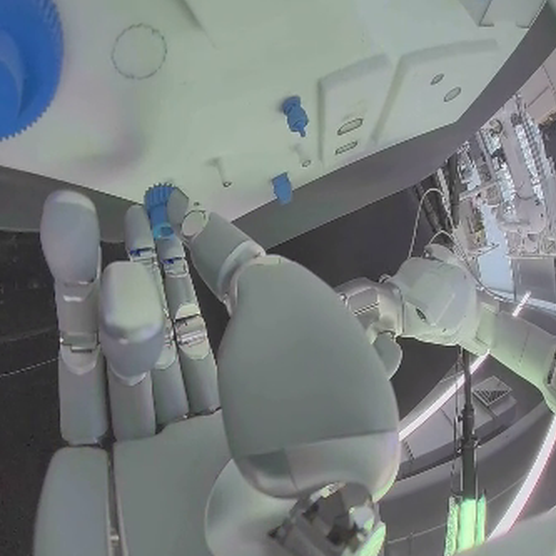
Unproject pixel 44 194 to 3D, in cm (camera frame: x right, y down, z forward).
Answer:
(-15.4, -4.8, 9.3)

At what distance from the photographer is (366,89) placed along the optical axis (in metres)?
0.143

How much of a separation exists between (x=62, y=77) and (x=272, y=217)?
0.369 m

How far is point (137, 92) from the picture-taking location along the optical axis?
8.0cm

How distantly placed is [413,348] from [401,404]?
0.298m

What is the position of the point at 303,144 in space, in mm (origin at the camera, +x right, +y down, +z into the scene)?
(27, -101, 203)

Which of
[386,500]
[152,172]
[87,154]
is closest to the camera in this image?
[87,154]

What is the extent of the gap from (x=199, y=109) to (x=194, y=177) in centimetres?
7.3

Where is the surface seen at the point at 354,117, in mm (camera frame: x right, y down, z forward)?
(70, -108, 173)

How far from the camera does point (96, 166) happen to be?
0.344ft

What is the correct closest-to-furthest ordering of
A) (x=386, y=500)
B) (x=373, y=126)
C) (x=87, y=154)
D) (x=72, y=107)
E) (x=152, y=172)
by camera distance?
(x=72, y=107) → (x=87, y=154) → (x=152, y=172) → (x=373, y=126) → (x=386, y=500)

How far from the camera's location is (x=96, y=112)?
0.244 feet

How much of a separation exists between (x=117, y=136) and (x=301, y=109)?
4.66 inches

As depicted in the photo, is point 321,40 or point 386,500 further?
point 386,500

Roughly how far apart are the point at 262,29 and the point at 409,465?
11.503ft

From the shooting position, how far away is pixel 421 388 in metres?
1.307

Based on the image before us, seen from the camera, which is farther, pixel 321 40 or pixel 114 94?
pixel 321 40

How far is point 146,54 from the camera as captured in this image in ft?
0.214

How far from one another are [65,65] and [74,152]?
5.4 centimetres

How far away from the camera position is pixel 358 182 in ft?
1.297

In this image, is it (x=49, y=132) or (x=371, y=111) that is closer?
(x=49, y=132)

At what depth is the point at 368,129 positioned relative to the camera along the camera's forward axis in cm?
20.2

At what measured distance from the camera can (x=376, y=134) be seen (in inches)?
8.64
